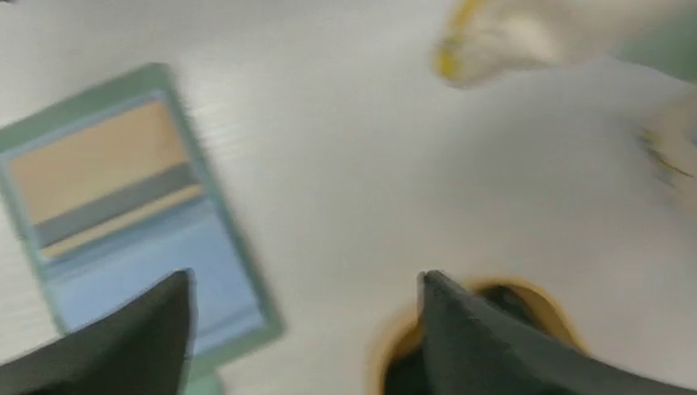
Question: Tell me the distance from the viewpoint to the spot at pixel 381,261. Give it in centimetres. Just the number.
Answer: 29.4

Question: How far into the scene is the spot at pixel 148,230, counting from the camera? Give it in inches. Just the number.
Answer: 10.7

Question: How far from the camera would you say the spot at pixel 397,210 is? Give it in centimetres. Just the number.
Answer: 29.9

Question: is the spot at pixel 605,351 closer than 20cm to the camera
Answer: No

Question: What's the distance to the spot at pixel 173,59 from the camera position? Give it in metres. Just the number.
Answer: 0.291

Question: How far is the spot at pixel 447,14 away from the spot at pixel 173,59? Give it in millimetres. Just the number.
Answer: 159

